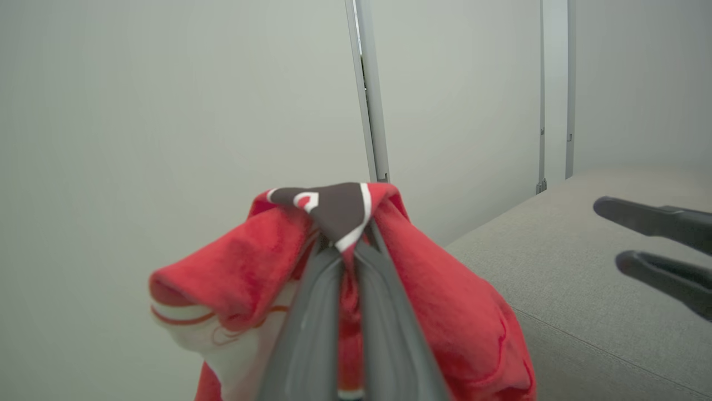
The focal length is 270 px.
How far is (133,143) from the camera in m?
0.483

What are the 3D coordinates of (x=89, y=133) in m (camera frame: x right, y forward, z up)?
(-0.456, 0.446, 0.099)

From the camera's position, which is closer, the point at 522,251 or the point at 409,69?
the point at 522,251

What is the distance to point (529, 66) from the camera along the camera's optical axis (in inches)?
48.91

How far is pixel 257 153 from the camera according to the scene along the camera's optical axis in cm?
61.7

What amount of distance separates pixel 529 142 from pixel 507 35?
524 millimetres

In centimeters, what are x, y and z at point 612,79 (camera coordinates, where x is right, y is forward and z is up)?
(106.3, 108.3, 46.5)

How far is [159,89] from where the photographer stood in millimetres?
497

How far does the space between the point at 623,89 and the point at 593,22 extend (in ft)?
0.989

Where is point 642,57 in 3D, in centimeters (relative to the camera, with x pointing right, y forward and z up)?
(110.1, 98.6, 51.7)

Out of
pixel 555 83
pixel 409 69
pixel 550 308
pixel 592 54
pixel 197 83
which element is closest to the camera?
pixel 550 308

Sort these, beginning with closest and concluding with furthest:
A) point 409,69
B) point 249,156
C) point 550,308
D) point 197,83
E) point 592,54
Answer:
point 550,308 → point 197,83 → point 249,156 → point 409,69 → point 592,54

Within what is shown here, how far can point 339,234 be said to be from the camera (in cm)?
7.7

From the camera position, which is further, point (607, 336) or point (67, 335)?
point (67, 335)

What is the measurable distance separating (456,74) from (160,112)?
2.957 feet

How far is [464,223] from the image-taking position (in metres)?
1.131

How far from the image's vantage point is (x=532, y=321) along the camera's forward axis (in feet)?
1.401

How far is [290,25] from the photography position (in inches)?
24.42

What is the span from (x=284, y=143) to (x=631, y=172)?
120.4cm

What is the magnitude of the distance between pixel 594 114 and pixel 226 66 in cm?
146.3

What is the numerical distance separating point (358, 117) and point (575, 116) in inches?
44.29

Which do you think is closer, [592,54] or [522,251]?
[522,251]

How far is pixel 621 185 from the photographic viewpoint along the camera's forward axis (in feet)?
2.720
